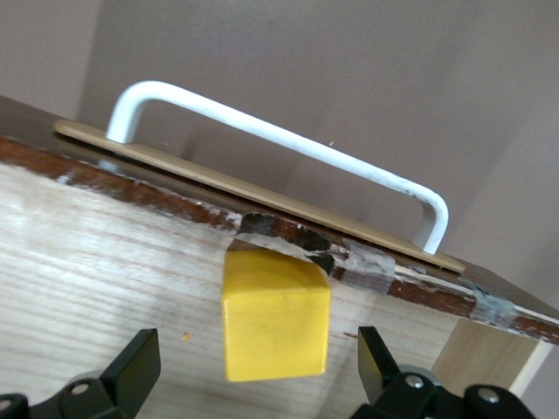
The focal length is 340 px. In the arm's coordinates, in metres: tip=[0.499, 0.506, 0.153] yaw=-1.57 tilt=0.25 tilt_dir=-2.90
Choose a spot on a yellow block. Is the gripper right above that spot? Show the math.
Yellow block: pixel (276, 292)
Where the gripper would land: (259, 333)
Gap right in the image ≈ 0.008 m
Gap up in the image ≈ 0.033 m
Image right, in the arm's axes = (cos(yaw), sin(yaw)) = (cos(-1.57), sin(-1.57)) = (0.001, -1.000)
Image up, in the arm's axes = (-sin(yaw), cos(yaw)) = (1.000, 0.001)
Move = gap right × image right + gap up × image up = 0.008 × (0.001, -1.000) + 0.033 × (1.000, 0.001) = (0.033, -0.008) m
New position = tip + move = (0.499, 0.506) + (0.033, -0.008) = (0.532, 0.498) m
Length of the move = √(0.033² + (-0.008)²) = 0.034 m
Lined up (within 0.02 m)? 0.034 ≥ 0.02, so no
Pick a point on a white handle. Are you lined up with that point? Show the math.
White handle: pixel (134, 98)
Where the gripper would land: (259, 333)
Gap right in the image ≈ -0.046 m
Gap up in the image ≈ 0.109 m
Image right, in the arm's axes = (cos(yaw), sin(yaw)) = (cos(-1.57), sin(-1.57)) = (0.001, -1.000)
Image up, in the arm's axes = (-sin(yaw), cos(yaw)) = (1.000, 0.001)
Move = gap right × image right + gap up × image up = -0.046 × (0.001, -1.000) + 0.109 × (1.000, 0.001) = (0.109, 0.046) m
New position = tip + move = (0.499, 0.506) + (0.109, 0.046) = (0.608, 0.552) m
Length of the move = √(0.109² + 0.046²) = 0.118 m
Lined up (within 0.02 m)? 0.118 ≥ 0.02, so no
